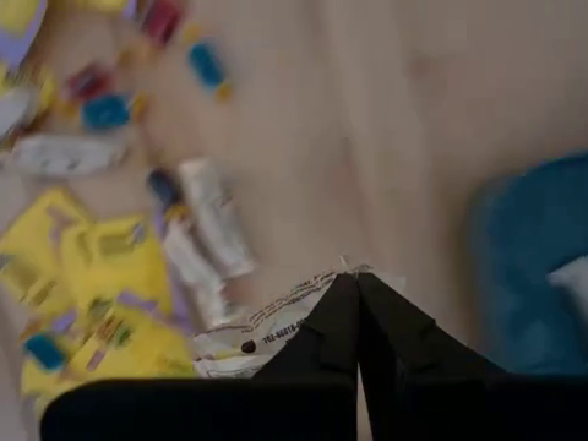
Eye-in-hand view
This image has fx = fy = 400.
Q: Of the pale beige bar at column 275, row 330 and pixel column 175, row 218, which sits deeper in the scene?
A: pixel column 175, row 218
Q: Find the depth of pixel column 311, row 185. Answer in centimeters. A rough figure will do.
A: 27 centimeters
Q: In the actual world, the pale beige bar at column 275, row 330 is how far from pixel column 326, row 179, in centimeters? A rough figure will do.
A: 17 centimeters
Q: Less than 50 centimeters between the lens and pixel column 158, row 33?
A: yes
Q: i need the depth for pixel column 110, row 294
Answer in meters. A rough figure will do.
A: 0.28 meters
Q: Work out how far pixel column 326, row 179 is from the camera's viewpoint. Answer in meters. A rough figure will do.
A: 0.27 meters
